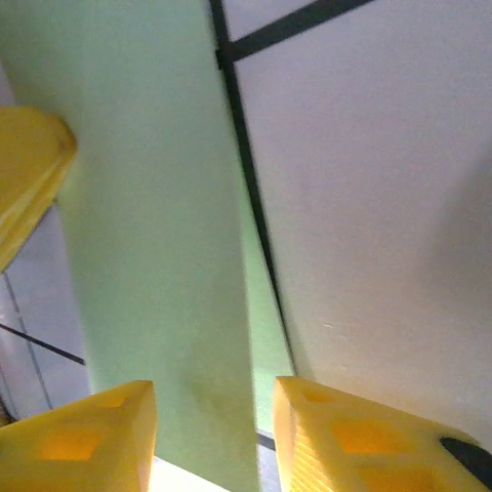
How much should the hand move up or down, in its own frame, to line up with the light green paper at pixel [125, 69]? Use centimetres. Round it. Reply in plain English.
It's 7 centimeters up.
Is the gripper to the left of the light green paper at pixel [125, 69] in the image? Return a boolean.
false
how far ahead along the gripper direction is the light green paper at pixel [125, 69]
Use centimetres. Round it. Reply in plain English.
Estimated 5 centimeters.
